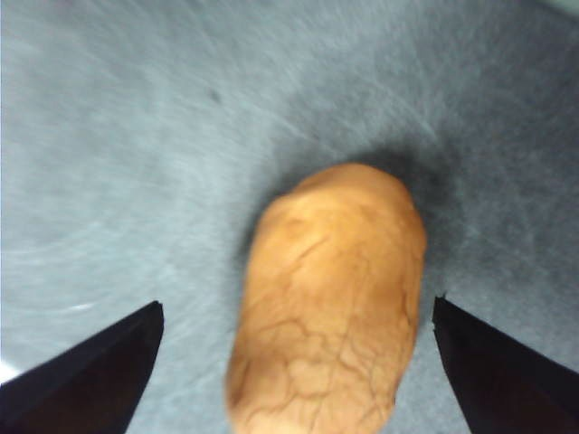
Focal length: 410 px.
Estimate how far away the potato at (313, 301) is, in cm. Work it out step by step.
True span ≈ 4.6 cm
Opposite edges: (244, 288), (418, 322)
Span in pixels = √((418 − 244)² + (322 − 288)²) = 177 px
Depth = focal length × true span / span in pixels = 410 × 4.6 / 177 = 10.7 cm
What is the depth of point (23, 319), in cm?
17.1
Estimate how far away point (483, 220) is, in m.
0.138
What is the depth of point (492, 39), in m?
0.131
